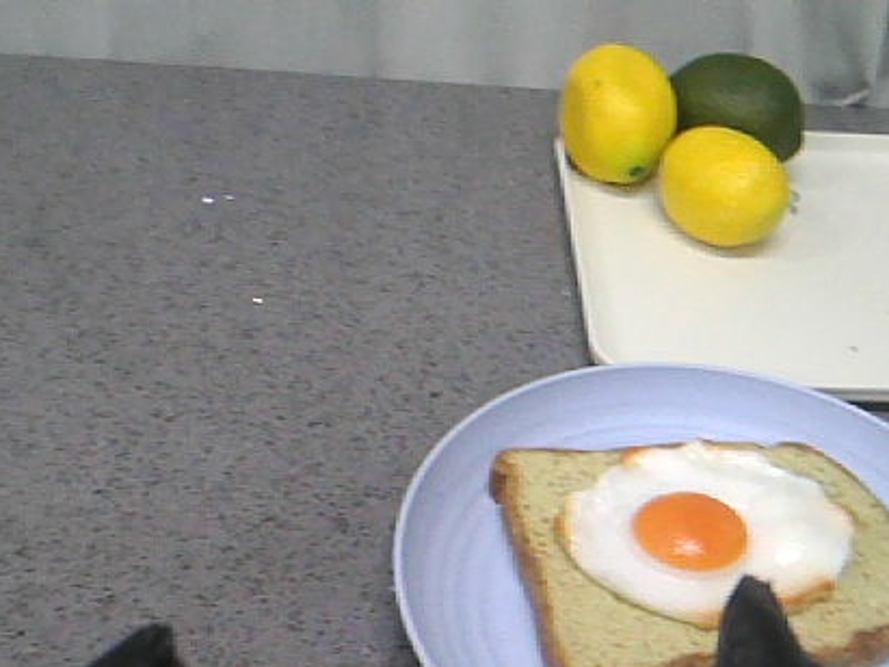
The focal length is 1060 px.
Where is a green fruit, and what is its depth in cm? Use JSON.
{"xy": [740, 92], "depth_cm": 59.8}
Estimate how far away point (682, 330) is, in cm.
52.5
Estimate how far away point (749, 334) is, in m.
0.526
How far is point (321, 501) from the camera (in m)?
0.421
